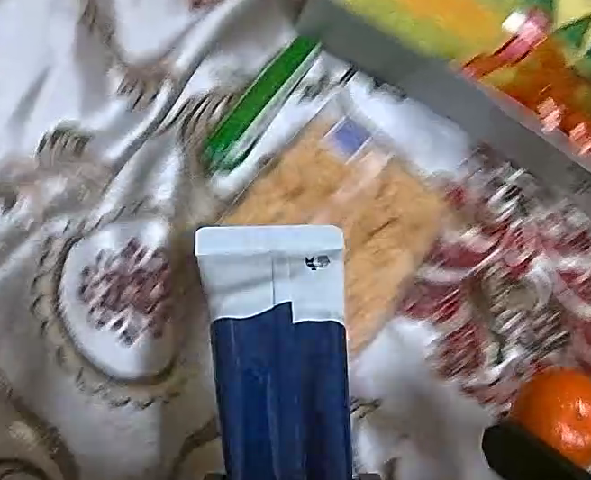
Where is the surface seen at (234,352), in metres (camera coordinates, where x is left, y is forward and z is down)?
(0.015, 0.167, 0.028)

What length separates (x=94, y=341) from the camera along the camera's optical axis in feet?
0.66

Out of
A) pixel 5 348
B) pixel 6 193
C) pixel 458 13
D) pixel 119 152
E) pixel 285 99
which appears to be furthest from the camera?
pixel 458 13

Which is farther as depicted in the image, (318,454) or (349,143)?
(349,143)

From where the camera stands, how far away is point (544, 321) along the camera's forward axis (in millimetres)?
318

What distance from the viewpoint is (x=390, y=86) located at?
0.37 meters

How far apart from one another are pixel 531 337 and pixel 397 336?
0.252 feet

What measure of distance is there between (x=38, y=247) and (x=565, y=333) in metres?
0.25

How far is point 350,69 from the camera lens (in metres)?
0.37

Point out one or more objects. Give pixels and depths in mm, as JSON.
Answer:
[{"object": "navy sachet", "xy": [281, 388], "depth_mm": 161}]

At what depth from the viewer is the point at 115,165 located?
0.815ft

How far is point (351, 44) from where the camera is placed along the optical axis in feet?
1.19

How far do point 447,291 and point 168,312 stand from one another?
0.14m

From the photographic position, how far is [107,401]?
0.19 m

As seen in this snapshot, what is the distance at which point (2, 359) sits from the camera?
0.18 m

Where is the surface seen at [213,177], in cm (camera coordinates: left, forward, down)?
(3.3, 27.0, -2.5)

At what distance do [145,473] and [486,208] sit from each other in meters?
0.23

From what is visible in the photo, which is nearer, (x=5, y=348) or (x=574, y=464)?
(x=574, y=464)
